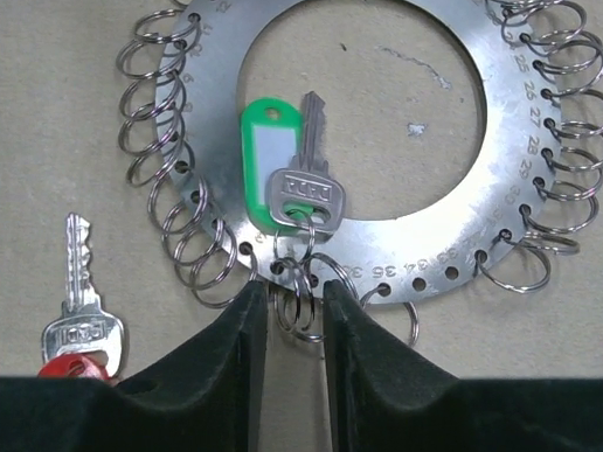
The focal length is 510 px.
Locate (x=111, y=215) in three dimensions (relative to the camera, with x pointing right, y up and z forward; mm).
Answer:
(-62, 3, 164)

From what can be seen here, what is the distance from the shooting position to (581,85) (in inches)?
7.31

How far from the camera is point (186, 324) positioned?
0.158 meters

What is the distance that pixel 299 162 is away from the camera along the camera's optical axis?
0.560 ft

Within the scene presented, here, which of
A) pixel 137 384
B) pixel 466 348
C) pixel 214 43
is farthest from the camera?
pixel 214 43

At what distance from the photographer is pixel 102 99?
174 millimetres

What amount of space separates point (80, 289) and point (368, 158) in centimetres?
10.3

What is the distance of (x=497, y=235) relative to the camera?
0.554ft

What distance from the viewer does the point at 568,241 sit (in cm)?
17.0

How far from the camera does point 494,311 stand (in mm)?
163

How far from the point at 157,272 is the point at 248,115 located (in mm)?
60

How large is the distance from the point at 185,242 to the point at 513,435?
14.2 cm

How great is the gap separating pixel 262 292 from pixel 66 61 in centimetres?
11.3

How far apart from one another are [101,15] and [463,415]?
190 millimetres

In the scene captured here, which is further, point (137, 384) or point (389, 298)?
point (389, 298)

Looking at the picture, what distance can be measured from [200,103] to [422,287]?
0.317ft

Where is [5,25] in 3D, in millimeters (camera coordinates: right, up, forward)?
(-105, 71, 179)

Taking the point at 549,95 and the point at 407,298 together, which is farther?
the point at 549,95

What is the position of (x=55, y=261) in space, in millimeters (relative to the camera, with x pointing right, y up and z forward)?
(-78, -11, 160)

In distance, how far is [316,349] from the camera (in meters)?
0.157

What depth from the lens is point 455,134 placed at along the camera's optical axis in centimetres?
17.8

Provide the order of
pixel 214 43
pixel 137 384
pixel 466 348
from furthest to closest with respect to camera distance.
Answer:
pixel 214 43
pixel 466 348
pixel 137 384
